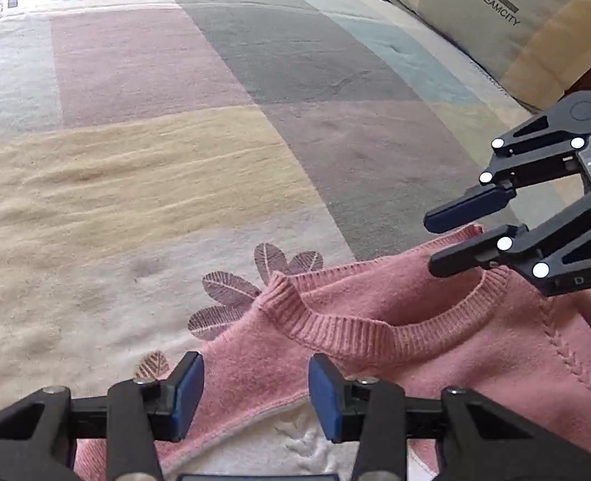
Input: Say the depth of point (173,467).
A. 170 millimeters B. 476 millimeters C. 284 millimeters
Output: A
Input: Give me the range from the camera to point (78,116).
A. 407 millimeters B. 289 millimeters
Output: B
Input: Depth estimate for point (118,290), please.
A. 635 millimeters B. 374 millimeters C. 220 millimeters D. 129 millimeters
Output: C
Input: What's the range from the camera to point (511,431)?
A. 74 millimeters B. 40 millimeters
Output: A
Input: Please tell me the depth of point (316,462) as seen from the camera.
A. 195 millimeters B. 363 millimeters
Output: A
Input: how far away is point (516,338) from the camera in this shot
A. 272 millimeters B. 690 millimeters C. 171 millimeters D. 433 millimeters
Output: A
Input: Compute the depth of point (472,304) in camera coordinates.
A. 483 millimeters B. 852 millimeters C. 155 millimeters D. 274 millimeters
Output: D
